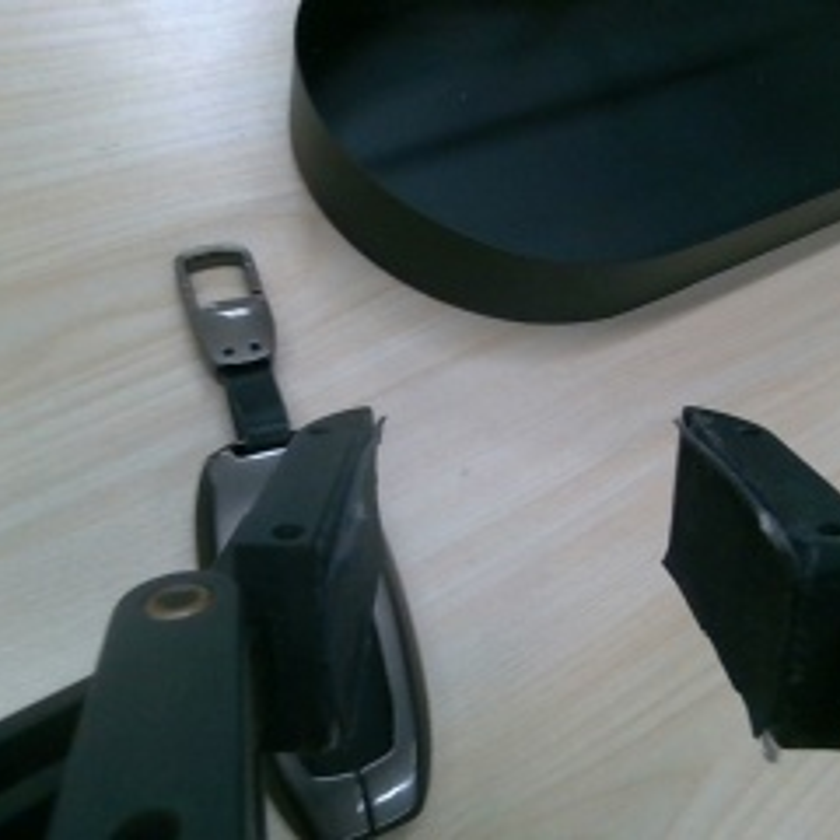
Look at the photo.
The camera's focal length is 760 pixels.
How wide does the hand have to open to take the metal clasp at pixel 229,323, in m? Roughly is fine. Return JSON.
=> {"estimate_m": 0.02}
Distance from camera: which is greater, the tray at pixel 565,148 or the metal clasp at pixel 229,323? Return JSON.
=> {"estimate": "tray"}
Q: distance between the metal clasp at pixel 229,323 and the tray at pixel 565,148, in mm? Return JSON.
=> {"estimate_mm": 140}
